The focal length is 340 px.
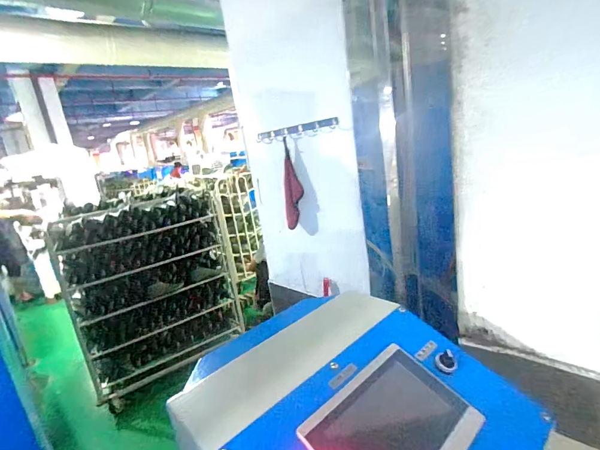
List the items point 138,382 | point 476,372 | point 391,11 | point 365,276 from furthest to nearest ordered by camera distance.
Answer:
point 138,382 → point 365,276 → point 391,11 → point 476,372

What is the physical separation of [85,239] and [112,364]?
924 millimetres

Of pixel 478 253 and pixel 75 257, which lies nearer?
pixel 478 253

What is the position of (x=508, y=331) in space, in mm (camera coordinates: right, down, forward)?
(570, 290, 924)

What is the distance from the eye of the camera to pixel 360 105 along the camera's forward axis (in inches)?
41.01

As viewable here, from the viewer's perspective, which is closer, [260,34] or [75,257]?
[260,34]

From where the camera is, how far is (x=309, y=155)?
1.247m

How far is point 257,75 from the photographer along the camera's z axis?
4.492 ft

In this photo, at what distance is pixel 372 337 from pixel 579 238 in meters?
0.662

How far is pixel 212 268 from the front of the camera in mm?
2634

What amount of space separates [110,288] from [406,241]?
2.089 m

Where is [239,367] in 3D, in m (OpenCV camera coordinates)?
(-0.096, 0.225, 0.533)

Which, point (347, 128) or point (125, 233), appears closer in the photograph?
point (347, 128)

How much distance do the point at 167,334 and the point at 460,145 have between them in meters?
2.354

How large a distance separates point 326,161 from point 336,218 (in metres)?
0.213

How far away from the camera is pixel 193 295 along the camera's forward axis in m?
2.612

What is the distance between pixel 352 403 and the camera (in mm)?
435

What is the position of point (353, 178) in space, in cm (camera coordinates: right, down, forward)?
(18.1, -15.6, 113.9)

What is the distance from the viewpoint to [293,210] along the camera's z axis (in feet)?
4.529

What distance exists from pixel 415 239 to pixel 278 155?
0.632m

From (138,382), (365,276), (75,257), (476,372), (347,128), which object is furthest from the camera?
(138,382)

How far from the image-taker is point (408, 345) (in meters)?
0.521

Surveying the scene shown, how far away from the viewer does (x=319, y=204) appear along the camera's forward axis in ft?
4.237
